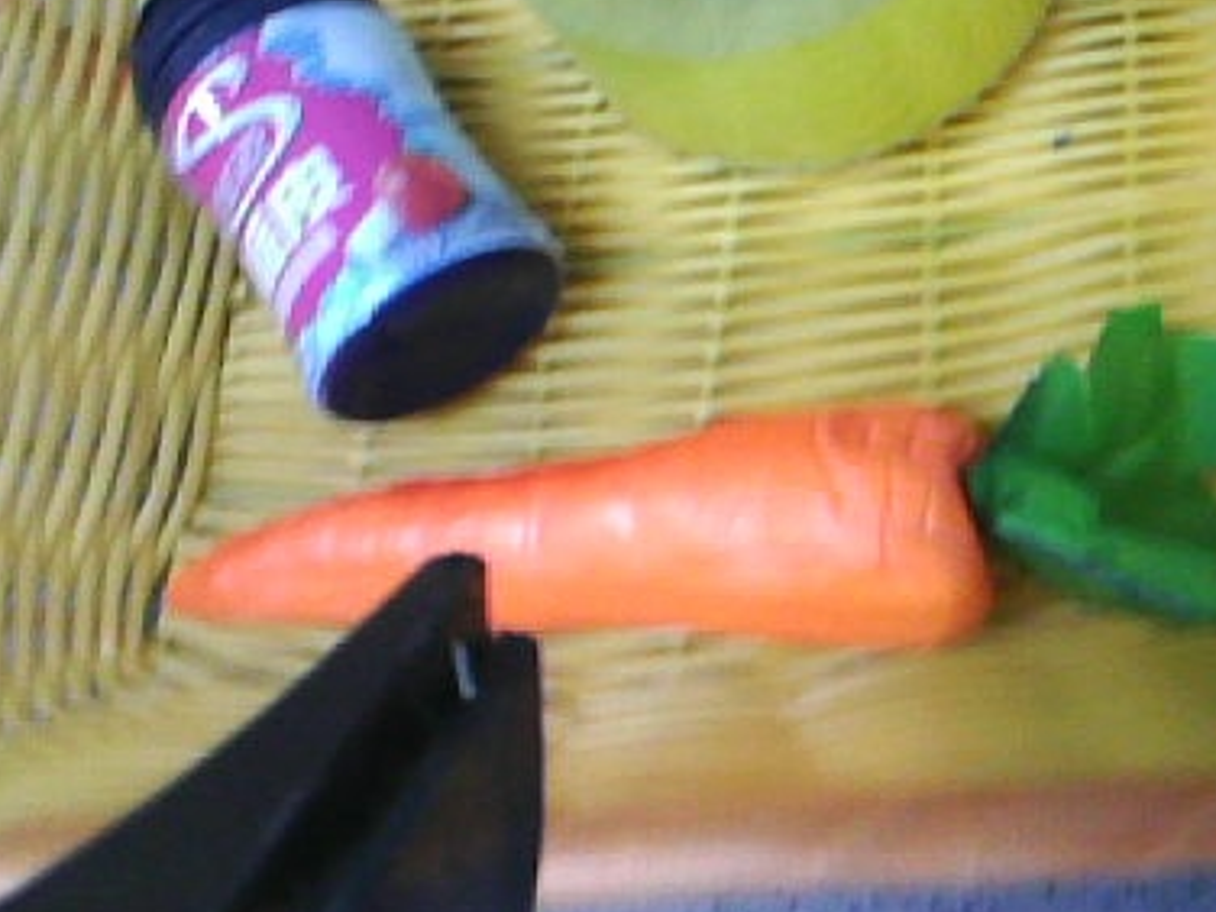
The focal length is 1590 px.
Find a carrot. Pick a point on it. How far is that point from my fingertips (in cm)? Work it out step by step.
Where the fingertips would meet: at (884, 658), depth ≈ 11.7 cm
Carrot: at (800, 525), depth ≈ 24.8 cm
Ahead = object depth - fingertip depth = 24.8 - 11.7 = 13.1 cm
Right of the fingertips ≈ -1.0 cm
Down from the fingertips ≈ 1.5 cm
Total distance = sqrt(ahead^2 + right^2 + down^2) = sqrt(13.1^2 + (-1.0)^2 + 1.5^2) = 13.2 cm
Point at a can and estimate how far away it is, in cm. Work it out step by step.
Position in the image: (405, 266)
Opposite edges: (229, 239), (443, 106)
Apparent size = sqrt((443 - 229)^2 + (239 - 106)^2) = 252 px
True size ≈ 4.3 cm
Depth = focal length * true size / apparent size = 1590 * 4.3 / 252 = 27.1 cm
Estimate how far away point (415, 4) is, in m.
0.342
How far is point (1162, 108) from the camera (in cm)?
31.8
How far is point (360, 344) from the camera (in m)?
0.265
